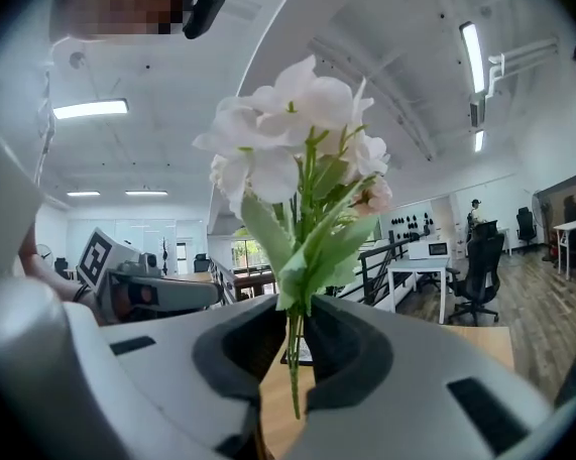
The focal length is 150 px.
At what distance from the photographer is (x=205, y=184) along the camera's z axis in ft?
16.381

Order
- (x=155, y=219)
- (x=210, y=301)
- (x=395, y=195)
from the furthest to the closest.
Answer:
(x=395, y=195), (x=155, y=219), (x=210, y=301)

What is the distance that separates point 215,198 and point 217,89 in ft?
5.926

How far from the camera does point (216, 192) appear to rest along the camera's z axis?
7.278 ft

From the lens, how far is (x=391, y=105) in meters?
1.855

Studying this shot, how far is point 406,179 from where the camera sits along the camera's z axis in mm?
4546

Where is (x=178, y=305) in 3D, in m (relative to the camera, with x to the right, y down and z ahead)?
(-0.127, 0.088, 0.147)

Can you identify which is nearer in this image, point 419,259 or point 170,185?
point 419,259

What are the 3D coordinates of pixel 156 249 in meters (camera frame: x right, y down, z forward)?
(-4.083, 0.662, 3.945)

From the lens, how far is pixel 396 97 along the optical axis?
1.651 meters

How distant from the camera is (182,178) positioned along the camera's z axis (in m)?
4.422

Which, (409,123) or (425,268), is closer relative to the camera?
(425,268)

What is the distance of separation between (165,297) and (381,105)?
3383 millimetres

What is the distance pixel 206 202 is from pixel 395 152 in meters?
6.472

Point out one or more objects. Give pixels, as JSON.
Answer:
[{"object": "green stems", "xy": [294, 353]}]

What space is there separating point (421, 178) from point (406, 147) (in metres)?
1.495

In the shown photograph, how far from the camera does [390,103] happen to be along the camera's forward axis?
1.767 m

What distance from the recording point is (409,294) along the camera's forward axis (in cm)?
222.0
